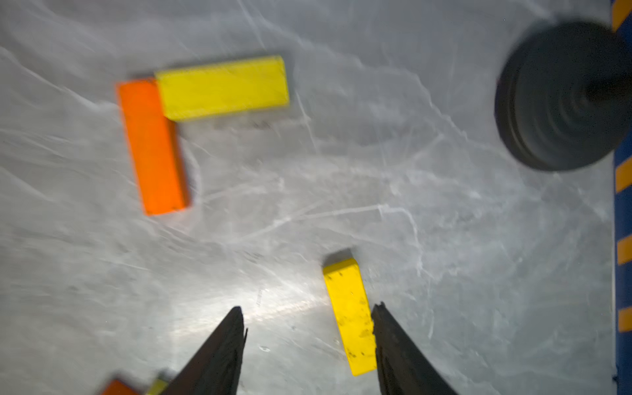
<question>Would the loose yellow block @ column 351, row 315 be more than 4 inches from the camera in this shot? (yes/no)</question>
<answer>Yes</answer>
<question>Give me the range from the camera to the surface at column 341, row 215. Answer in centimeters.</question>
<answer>The camera is 19.1 centimeters from the surface at column 341, row 215.</answer>
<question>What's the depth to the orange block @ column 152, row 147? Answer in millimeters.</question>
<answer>The camera is 161 millimeters from the orange block @ column 152, row 147.</answer>
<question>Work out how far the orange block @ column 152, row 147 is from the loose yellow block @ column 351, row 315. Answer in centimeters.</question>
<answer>About 19.8 centimeters apart.</answer>
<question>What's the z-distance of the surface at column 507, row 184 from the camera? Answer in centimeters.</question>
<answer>The camera is 20.1 centimeters from the surface at column 507, row 184.</answer>
